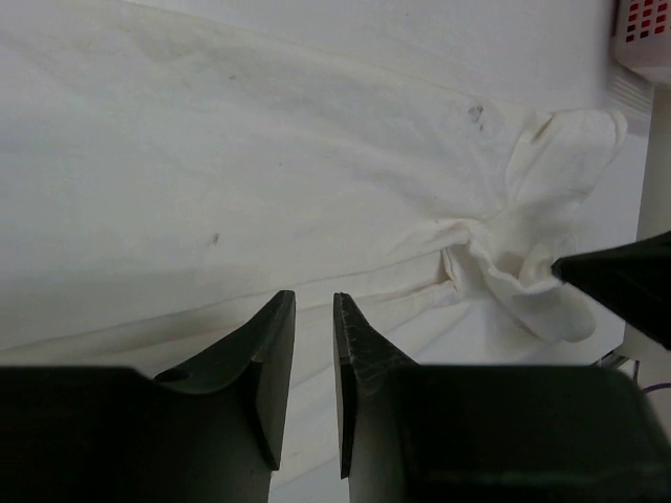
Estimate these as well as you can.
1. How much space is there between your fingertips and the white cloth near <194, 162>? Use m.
0.09m
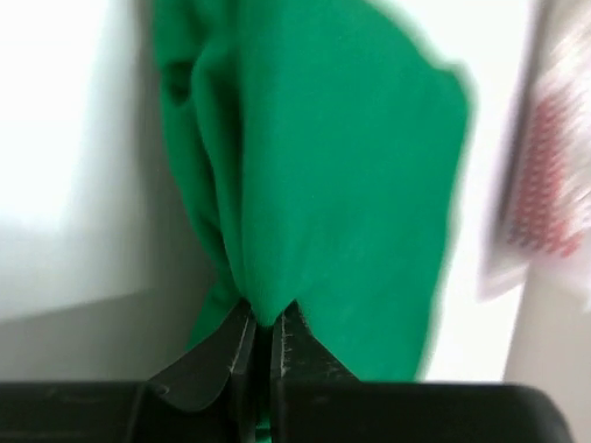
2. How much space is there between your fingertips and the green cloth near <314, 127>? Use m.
0.08m
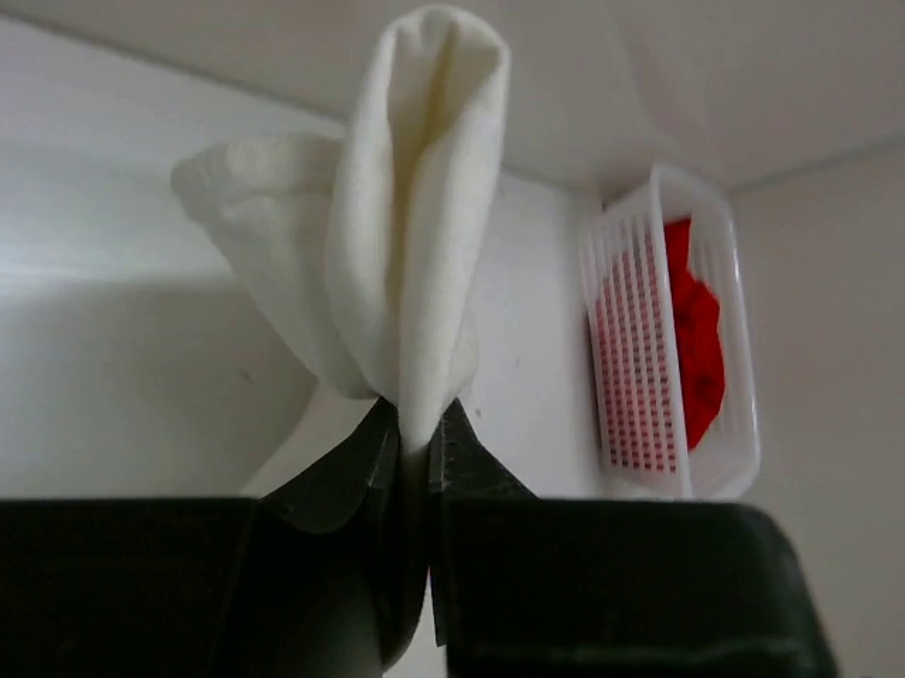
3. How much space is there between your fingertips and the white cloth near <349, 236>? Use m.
0.05m
